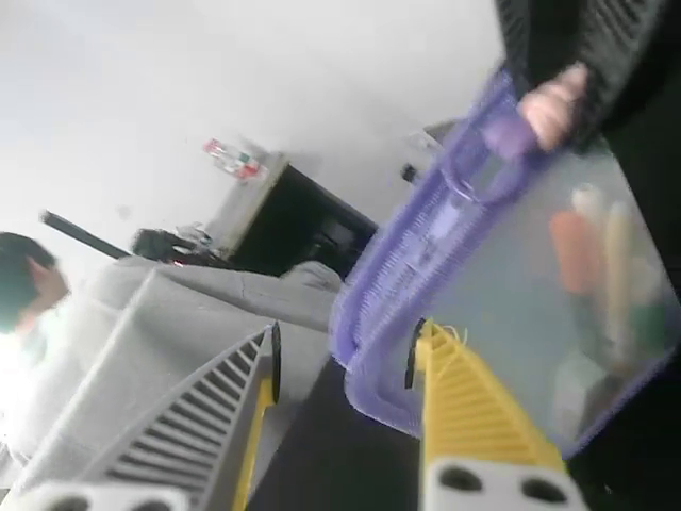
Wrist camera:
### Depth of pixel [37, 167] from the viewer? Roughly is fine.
163 centimeters

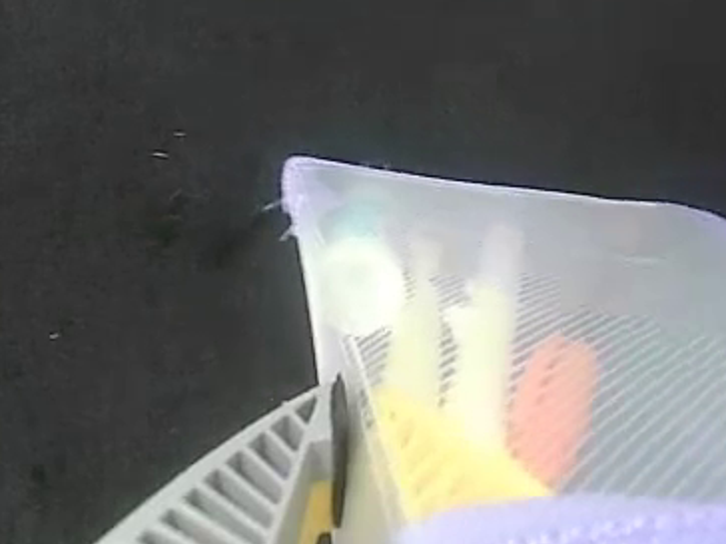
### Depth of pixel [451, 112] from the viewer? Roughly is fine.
29 centimeters

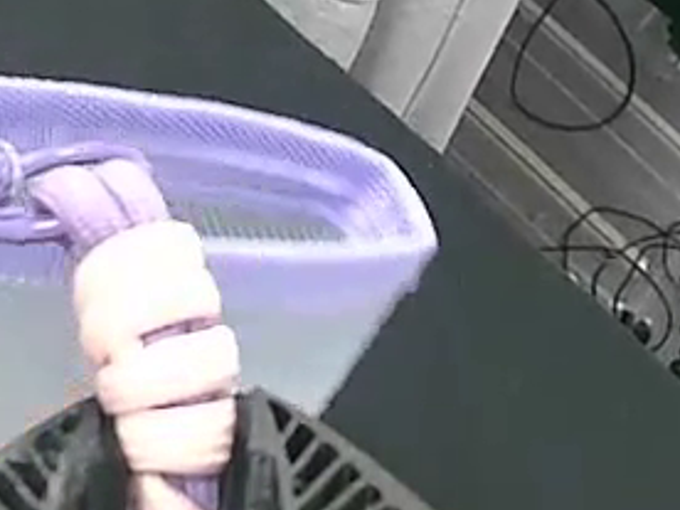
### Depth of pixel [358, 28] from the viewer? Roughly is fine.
61 centimeters

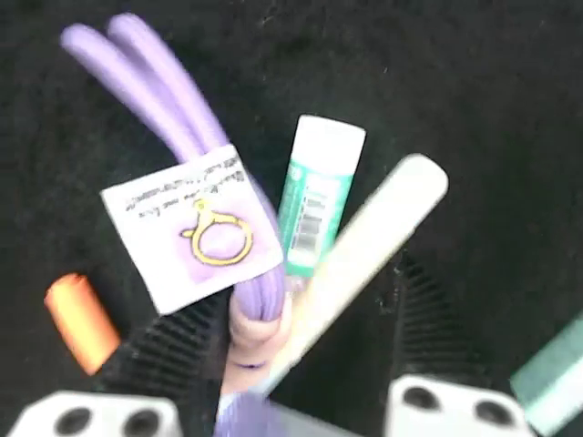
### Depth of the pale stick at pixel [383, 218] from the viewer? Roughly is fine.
14 centimeters

